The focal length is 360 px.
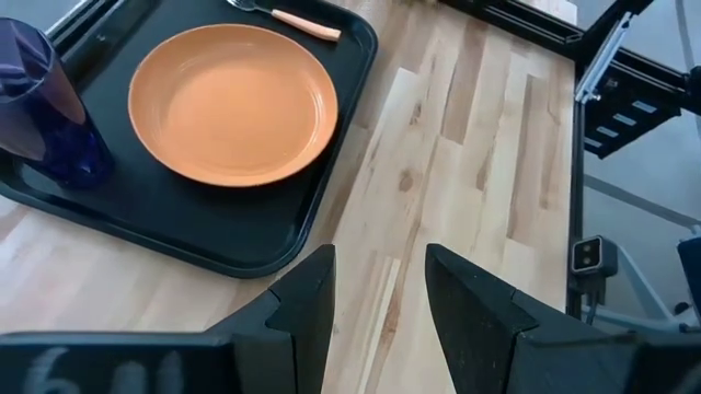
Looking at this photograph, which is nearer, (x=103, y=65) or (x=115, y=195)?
(x=115, y=195)

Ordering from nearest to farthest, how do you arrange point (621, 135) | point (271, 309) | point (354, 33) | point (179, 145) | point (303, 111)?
point (271, 309), point (179, 145), point (303, 111), point (354, 33), point (621, 135)

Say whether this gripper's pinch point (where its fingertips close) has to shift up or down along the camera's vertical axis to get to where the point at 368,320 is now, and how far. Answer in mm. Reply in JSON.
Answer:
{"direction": "down", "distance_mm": 119}

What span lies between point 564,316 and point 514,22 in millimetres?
769

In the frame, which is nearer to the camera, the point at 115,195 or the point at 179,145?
the point at 115,195

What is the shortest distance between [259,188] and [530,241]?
1.247 ft

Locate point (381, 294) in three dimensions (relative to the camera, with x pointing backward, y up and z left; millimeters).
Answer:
(-422, -113, -34)

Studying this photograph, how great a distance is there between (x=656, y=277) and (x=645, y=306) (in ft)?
1.088

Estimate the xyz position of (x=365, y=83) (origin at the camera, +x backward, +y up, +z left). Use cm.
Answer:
(-52.5, 17.2, -1.8)

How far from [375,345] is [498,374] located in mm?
356

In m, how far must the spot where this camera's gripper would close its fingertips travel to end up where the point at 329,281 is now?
0.027

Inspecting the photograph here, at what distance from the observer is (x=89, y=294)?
1.165ft

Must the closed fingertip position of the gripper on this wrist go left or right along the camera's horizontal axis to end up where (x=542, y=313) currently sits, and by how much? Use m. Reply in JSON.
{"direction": "right", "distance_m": 0.024}

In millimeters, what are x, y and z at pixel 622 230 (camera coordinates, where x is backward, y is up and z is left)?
(-1633, -142, -1255)

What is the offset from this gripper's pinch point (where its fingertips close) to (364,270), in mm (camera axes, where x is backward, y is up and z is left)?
(-320, -67, -3)

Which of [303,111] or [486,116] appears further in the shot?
[486,116]

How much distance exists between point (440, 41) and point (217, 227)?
50.3cm

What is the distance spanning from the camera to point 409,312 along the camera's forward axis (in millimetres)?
420

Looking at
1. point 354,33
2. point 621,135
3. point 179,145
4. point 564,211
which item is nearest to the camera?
point 179,145

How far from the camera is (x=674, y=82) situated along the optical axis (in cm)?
71.6

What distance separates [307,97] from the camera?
0.500 metres

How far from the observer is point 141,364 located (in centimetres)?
3.6

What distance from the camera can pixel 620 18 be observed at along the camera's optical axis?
612mm

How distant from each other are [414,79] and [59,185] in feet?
1.649

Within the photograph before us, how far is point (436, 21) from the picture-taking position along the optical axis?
0.659 m

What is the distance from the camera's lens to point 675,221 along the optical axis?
1729 mm

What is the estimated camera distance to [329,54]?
1.839ft
